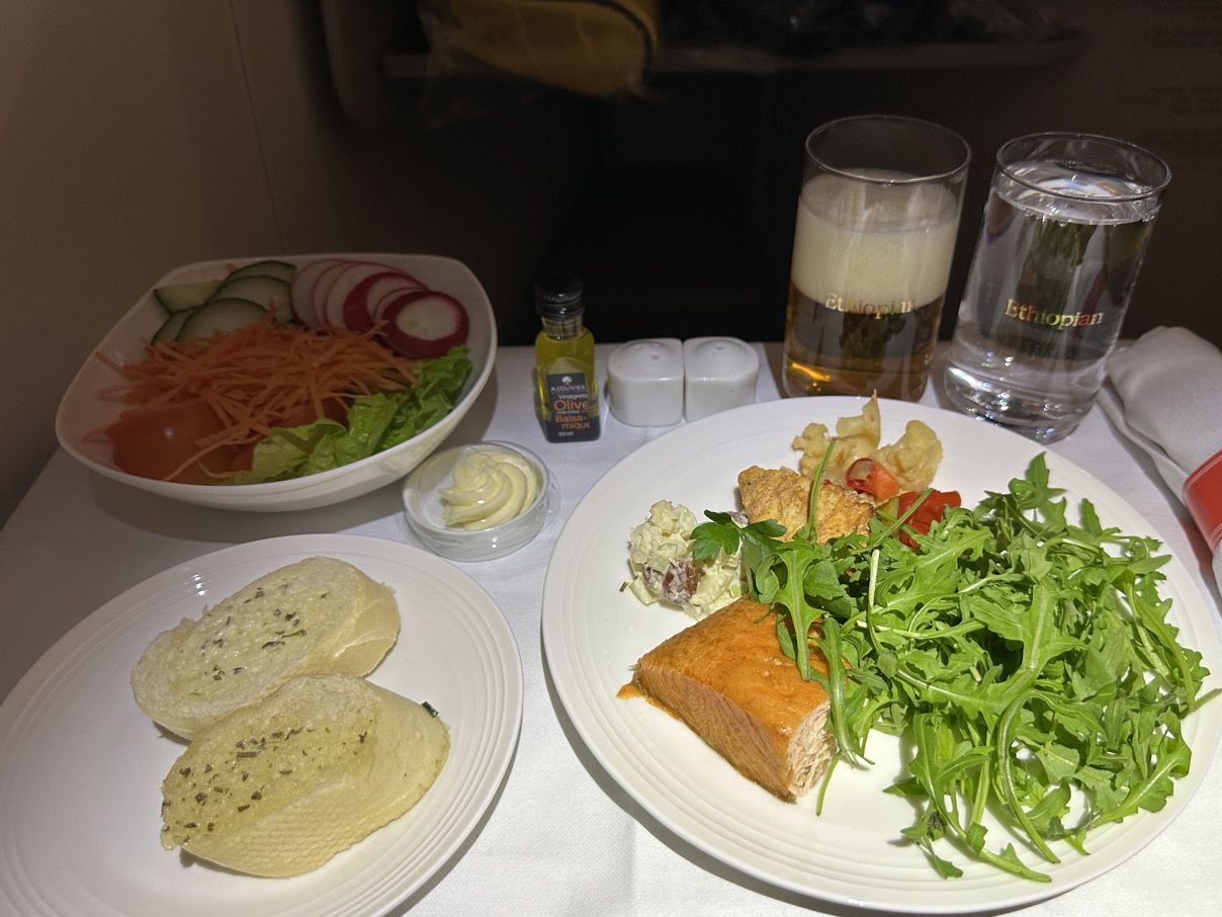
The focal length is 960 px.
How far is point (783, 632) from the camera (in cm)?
29.9
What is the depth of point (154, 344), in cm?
38.6
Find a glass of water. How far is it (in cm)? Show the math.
Location: (1051, 277)
Edges: (1005, 423), (1100, 138)
Size in pixels = sqrt((1100 - 1005)^2 + (423 - 138)^2) = 300 px
Physical size ≈ 11.7 cm
Depth = focal length * physical size / size in pixels = 960 * 11.7 / 300 = 37.4 cm
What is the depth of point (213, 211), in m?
0.500
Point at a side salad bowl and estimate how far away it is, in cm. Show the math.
Location: (295, 490)
Edges: (57, 429), (494, 356)
Size in pixels = sqrt((494 - 57)^2 + (429 - 356)^2) = 443 px
Physical size ≈ 16.5 cm
Depth = focal length * physical size / size in pixels = 960 * 16.5 / 443 = 35.8 cm
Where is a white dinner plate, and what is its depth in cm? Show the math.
Location: (851, 798)
Edges: (554, 555), (1153, 835)
Size in pixels = sqrt((1153 - 554)^2 + (835 - 555)^2) = 661 px
Physical size ≈ 20.3 cm
Depth = focal length * physical size / size in pixels = 960 * 20.3 / 661 = 29.5 cm
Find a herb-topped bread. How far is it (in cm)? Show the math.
Location: (302, 774)
Edges: (159, 836), (442, 723)
Size in pixels = sqrt((442 - 159)^2 + (836 - 723)^2) = 305 px
Physical size ≈ 8.5 cm
Depth = focal length * physical size / size in pixels = 960 * 8.5 / 305 = 26.8 cm
